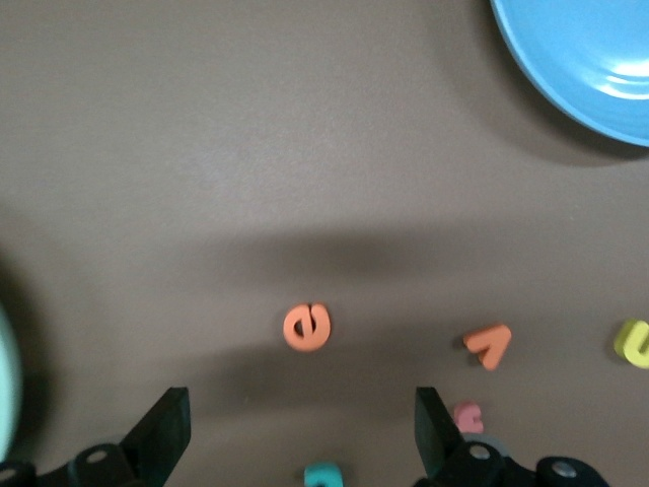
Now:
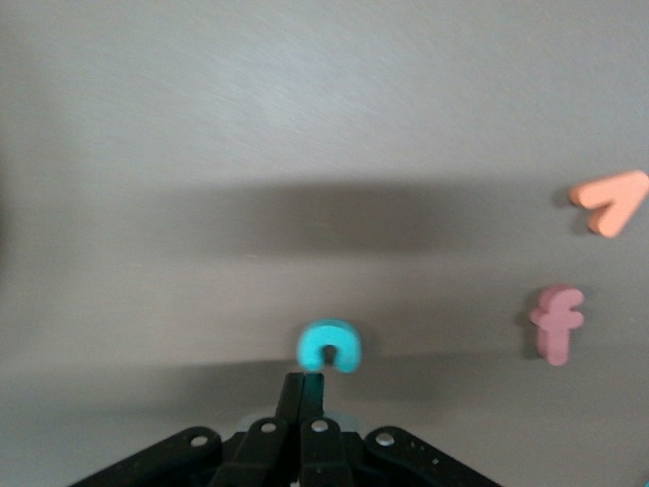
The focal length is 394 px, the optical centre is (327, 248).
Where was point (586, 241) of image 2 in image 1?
[477, 372]
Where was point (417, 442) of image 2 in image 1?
on the gripper
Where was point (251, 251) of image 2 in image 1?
[246, 396]
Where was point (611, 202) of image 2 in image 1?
[489, 347]
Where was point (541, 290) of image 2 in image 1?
[453, 406]
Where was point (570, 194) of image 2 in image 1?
[463, 340]
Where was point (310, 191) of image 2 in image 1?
[286, 353]
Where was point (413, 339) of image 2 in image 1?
[367, 450]
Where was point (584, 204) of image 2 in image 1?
[471, 349]
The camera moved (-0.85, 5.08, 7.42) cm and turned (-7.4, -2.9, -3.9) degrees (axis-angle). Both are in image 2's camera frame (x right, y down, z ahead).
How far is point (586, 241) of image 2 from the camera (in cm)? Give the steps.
Match in image 1: (477, 372)
Lens distortion: small
Without the rotation = (477, 372) rotated by (7.4, 2.9, 3.9) degrees = (488, 330)
Disparity in x = 488 - 586 = -98 px
Pixels from centre = 488 - 327 = 161 px
Depth = (focal length * move right - pixels from centre * move ahead) / disparity = (394 * (-0.85) - 161 * 7.42) / (-98) = (-334.9 - 1194.62) / (-98) = -1529.52 / (-98) = 15.6 cm
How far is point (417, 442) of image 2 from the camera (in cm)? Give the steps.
Match in image 1: it moves with the camera, so can't triangulate
Estimated depth: about 10.8 cm
